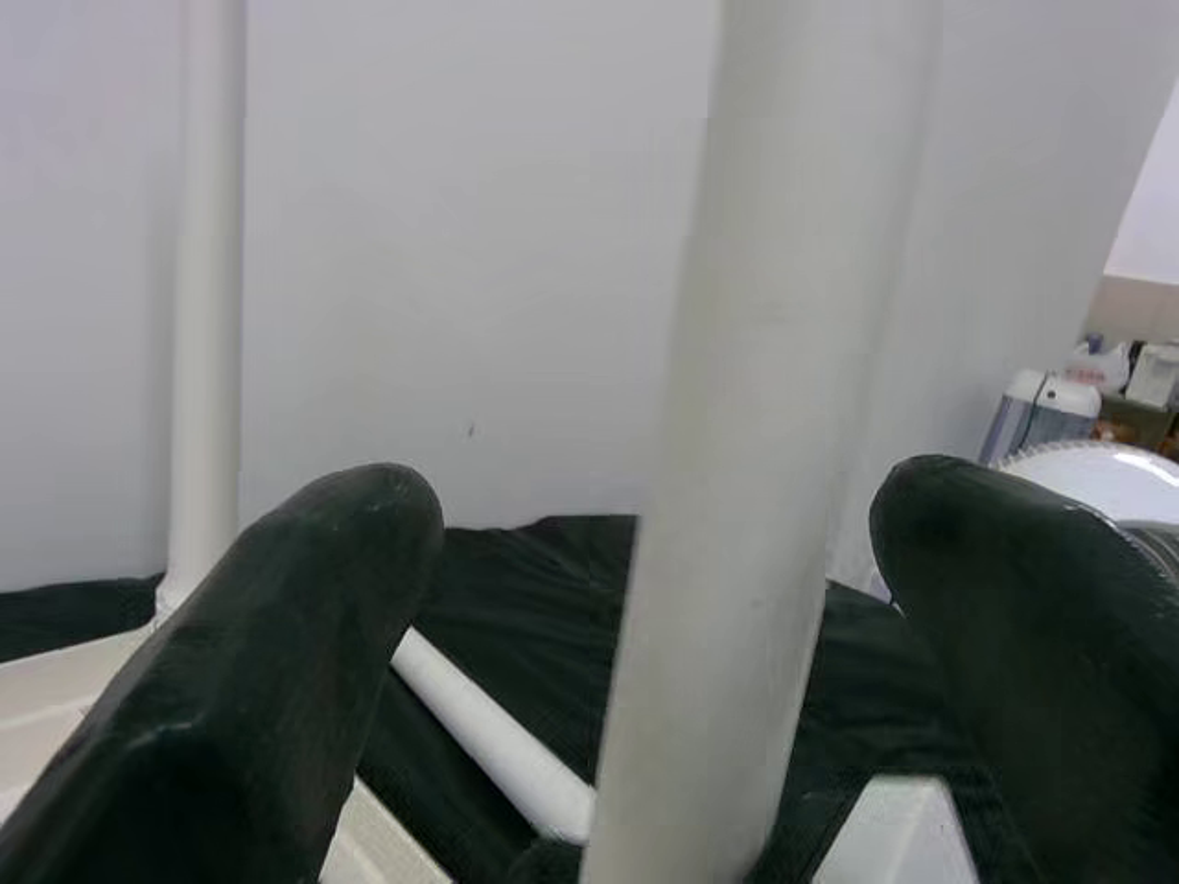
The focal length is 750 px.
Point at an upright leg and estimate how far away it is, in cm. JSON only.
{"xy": [737, 477], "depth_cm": 8.1}
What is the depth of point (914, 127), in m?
0.08
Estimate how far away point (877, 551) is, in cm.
9.6
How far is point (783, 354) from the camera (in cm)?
7.9
